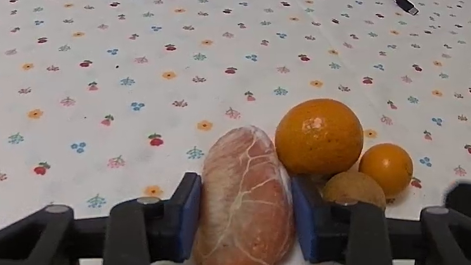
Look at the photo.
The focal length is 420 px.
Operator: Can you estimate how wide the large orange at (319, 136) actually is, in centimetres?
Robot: Approximately 4 centimetres.
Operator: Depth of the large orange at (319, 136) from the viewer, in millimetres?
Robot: Approximately 159 millimetres.
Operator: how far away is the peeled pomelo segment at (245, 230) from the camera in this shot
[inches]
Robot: Approximately 5 inches.
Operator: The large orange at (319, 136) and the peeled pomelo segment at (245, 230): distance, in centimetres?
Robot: Approximately 5 centimetres.
